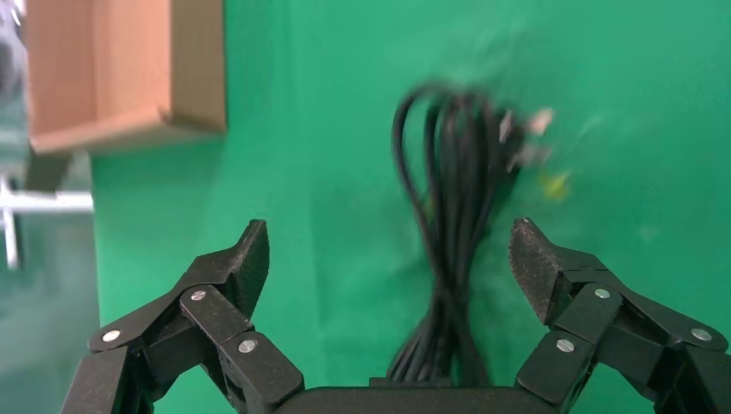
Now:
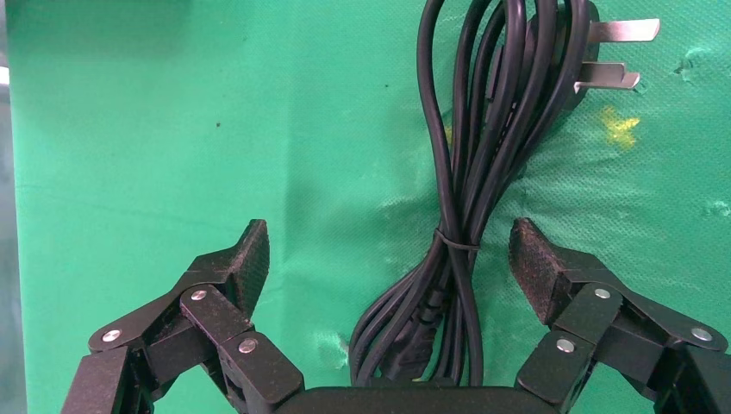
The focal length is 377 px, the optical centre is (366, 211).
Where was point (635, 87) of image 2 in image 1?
[554, 154]
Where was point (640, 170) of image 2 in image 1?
[578, 213]
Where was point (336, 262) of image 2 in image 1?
[362, 322]
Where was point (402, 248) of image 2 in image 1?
[412, 305]
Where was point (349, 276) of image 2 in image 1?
[374, 332]
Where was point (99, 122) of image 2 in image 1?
[162, 234]
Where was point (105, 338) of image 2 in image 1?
on the gripper
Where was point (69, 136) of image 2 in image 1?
[139, 249]
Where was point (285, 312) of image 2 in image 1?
[327, 372]
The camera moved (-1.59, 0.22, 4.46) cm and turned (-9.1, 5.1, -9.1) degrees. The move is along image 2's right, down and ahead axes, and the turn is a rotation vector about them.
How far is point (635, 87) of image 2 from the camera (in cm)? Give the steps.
Match in image 1: (554, 154)
Lens distortion: small
Corrected for the turn = (554, 154) rotated by (9.1, -5.1, 9.1) degrees = (530, 123)
Parallax in x = 530 - 635 = -105 px
Pixels from centre = 530 - 366 = 164 px
Depth = (focal length × move right - pixels from centre × move ahead) / parallax = (377 × (-1.59) - 164 × 4.46) / (-105) = (-599.43 - 731.44) / (-105) = -1330.87 / (-105) = 12.7 cm
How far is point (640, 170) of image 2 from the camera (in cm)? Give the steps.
Match in image 1: (578, 213)
Lens distortion: small
Corrected for the turn = (578, 213) rotated by (9.1, -5.1, 9.1) degrees = (539, 184)
Parallax in x = 539 - 640 = -101 px
Pixels from centre = 539 - 366 = 173 px
Depth = (focal length × move right - pixels from centre × move ahead) / parallax = (377 × (-1.59) - 173 × 4.46) / (-101) = (-599.43 - 771.58) / (-101) = -1371.01 / (-101) = 13.6 cm
